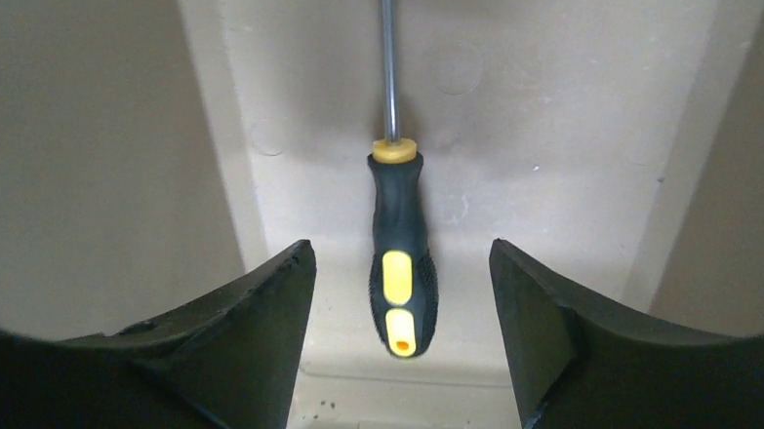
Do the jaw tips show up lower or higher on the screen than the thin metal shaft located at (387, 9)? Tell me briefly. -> The jaw tips are lower in the 2D image.
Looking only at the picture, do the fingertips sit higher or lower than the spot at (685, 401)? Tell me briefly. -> The fingertips are higher in the picture.
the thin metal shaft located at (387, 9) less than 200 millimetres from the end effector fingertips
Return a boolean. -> true
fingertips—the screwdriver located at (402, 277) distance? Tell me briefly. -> The screwdriver located at (402, 277) is located 24 millimetres from the end effector's fingertips.
